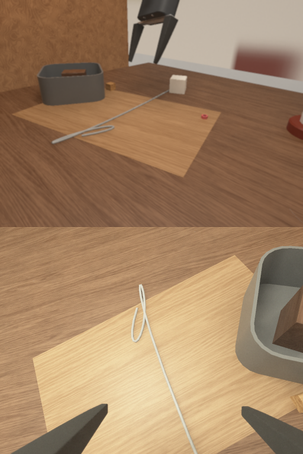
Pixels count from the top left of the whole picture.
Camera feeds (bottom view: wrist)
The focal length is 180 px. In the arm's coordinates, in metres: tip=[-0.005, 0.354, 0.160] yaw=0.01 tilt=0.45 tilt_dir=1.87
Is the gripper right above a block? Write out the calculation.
Block: at (301, 320)
Where the gripper would land: (180, 412)
Gap right in the picture ≈ 0.138 m
Gap up in the picture ≈ 0.096 m
Picture right, in the arm's axes = (cos(yaw), sin(yaw)) = (cos(0.01), sin(0.01)) = (1.000, 0.010)
Picture up, in the arm's axes = (-sin(yaw), cos(yaw)) = (-0.010, 1.000)
Move = gap right × picture right + gap up × picture up = 0.138 × (1.000, 0.010) + 0.096 × (-0.010, 1.000) = (0.137, 0.097) m
Target = tip + move = (-0.005, 0.354) + (0.137, 0.097) = (0.132, 0.451) m
Length of the move = √(0.137² + 0.097²) = 0.168 m
Lined up (within 0.02 m)? 0.168 ≥ 0.02, so no
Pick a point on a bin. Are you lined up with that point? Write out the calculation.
Bin: at (271, 300)
Where the gripper would land: (180, 412)
Gap right in the picture ≈ 0.148 m
Gap up in the picture ≈ 0.169 m
Picture right, in the arm's axes = (cos(yaw), sin(yaw)) = (cos(0.01), sin(0.01)) = (1.000, 0.010)
Picture up, in the arm's axes = (-sin(yaw), cos(yaw)) = (-0.010, 1.000)
Move = gap right × picture right + gap up × picture up = 0.148 × (1.000, 0.010) + 0.169 × (-0.010, 1.000) = (0.146, 0.170) m
Target = tip + move = (-0.005, 0.354) + (0.146, 0.170) = (0.141, 0.524) m
Length of the move = √(0.146² + 0.170²) = 0.224 m
Lined up (within 0.02 m)? 0.224 ≥ 0.02, so no
